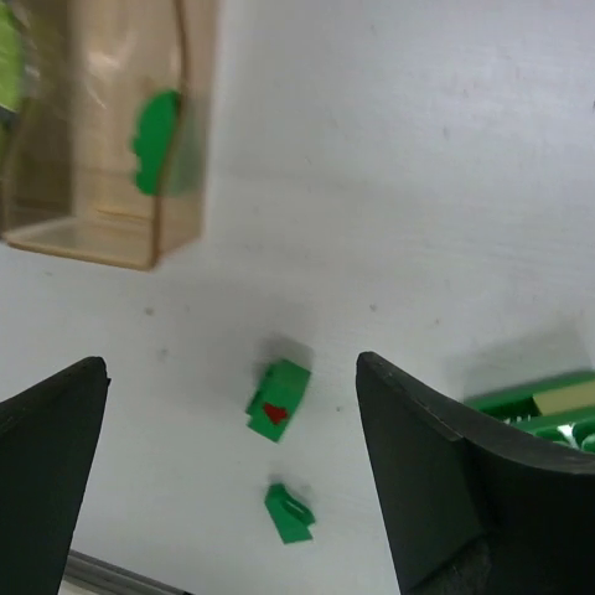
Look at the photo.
In 3D, how far are the fingertips from the dark green lego at pixel [277, 399], in cm? -> 11.0 cm
How far must you still advance to be level with the pale orange bin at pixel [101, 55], in cm? -> 18.3 cm
How far left or right of the fingertips is the pale orange bin, in cm? -> 7.1 cm to the left
